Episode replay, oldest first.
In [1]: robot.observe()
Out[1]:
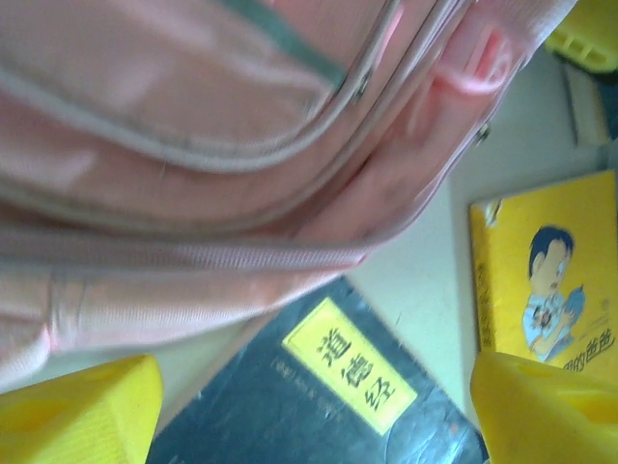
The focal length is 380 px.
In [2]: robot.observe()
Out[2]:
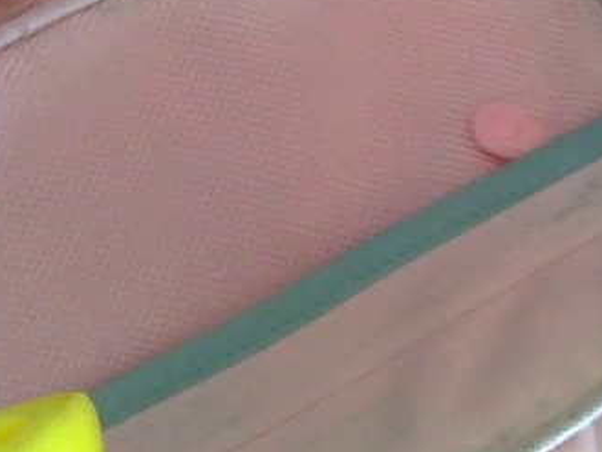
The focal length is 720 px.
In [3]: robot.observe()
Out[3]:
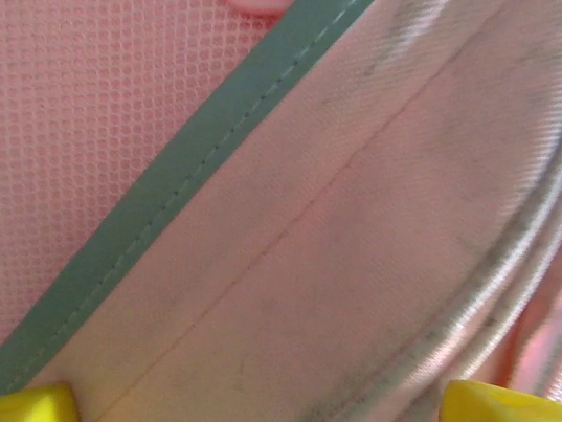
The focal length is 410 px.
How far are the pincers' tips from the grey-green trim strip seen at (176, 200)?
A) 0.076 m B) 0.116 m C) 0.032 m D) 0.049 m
D
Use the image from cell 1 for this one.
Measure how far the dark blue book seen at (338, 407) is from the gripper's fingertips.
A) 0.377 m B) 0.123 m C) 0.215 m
B
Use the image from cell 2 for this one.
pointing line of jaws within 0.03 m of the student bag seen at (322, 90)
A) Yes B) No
A
